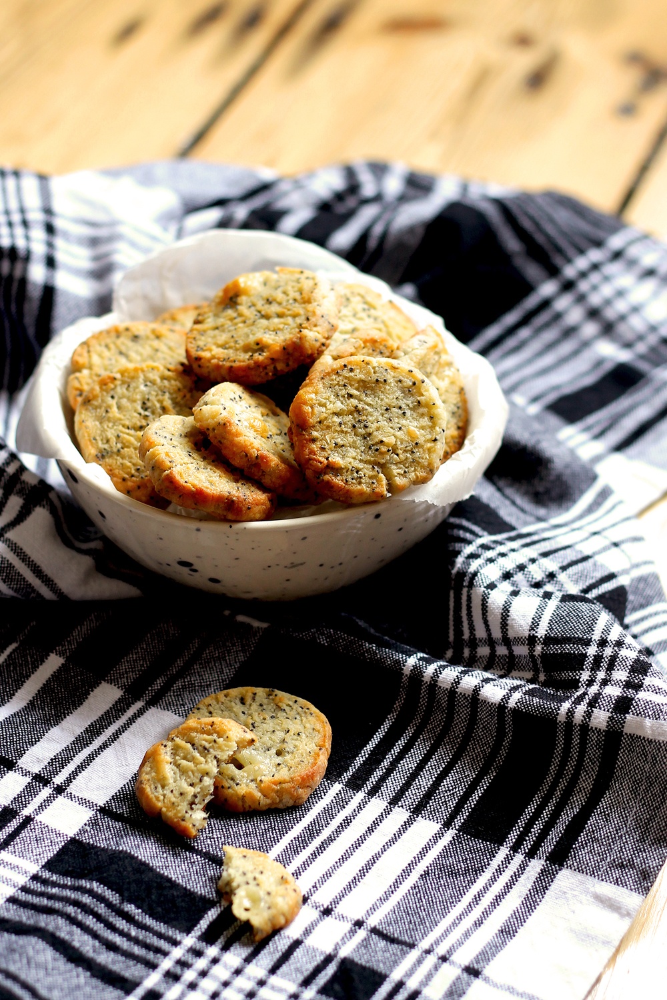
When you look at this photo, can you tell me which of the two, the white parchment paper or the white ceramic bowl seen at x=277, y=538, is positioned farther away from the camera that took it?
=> The white parchment paper.
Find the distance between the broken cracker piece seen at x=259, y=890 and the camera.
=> 42.5 cm.
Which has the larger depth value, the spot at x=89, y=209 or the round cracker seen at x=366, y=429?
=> The spot at x=89, y=209.
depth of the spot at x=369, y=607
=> 51.4 cm.
